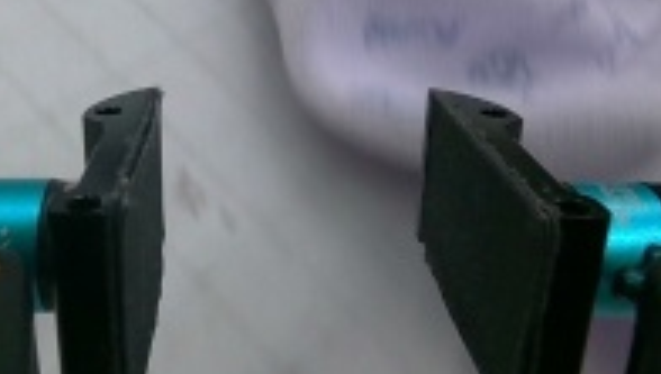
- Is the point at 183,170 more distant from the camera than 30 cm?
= no
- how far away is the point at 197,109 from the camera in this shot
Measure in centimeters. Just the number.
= 16
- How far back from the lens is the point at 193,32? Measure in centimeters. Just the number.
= 17
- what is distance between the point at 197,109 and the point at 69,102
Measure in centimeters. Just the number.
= 3
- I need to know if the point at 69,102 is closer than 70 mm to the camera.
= no
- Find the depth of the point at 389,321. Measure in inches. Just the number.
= 6
